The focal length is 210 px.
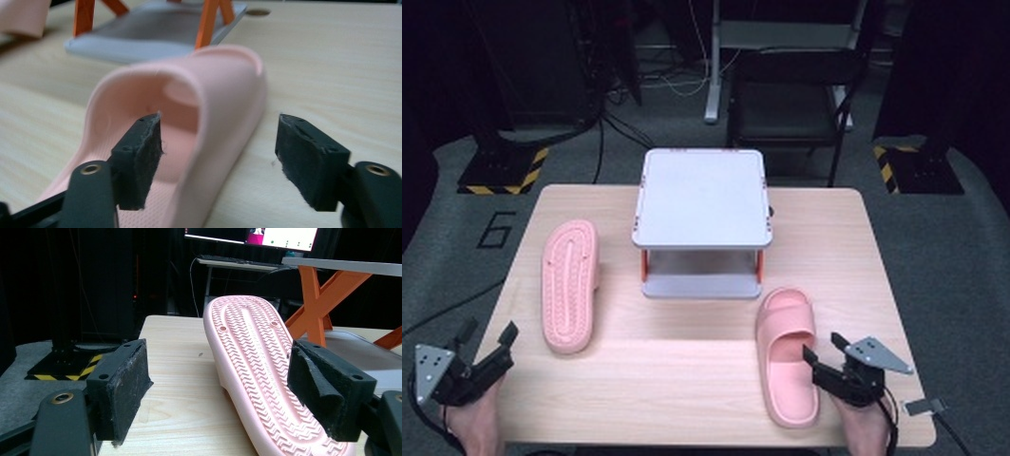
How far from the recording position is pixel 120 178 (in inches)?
2.57

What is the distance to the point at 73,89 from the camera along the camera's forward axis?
0.25m

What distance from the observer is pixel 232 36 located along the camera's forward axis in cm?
32.7

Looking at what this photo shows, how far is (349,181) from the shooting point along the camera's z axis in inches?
2.45

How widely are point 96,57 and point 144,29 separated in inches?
3.79

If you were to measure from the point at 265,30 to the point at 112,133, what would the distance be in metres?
0.28

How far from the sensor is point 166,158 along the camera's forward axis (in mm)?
162

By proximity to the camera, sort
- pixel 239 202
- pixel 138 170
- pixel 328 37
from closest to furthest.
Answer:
pixel 138 170 < pixel 239 202 < pixel 328 37

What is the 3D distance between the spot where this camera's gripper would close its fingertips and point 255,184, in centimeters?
5.9

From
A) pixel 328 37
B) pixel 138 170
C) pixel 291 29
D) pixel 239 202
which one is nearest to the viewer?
pixel 138 170

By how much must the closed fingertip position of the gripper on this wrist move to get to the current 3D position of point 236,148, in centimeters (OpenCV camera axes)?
(1.8, 2.0, 4.3)

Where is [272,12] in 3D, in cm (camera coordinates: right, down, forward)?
(13.8, -19.5, 39.4)

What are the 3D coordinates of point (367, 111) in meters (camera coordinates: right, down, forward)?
(0.149, -0.002, 0.182)

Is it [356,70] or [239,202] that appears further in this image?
[356,70]

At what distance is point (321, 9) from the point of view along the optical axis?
0.38m

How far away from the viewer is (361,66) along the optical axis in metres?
0.23

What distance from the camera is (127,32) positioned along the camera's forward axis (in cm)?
35.2

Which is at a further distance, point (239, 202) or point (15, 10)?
point (15, 10)

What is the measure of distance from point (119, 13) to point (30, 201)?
0.38 meters

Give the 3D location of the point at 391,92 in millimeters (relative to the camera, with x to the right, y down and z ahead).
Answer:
(184, -20, 198)

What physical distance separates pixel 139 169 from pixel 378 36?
36.5cm

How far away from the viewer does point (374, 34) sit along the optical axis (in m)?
0.29

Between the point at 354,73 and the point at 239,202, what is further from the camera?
the point at 354,73

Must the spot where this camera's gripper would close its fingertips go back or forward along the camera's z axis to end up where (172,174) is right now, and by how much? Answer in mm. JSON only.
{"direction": "forward", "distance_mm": 37}

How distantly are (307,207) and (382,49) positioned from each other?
25.0 cm

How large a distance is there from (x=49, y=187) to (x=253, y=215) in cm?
14.9

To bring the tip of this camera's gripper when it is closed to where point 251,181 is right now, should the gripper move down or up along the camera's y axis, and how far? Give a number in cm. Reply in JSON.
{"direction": "down", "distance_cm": 4.0}
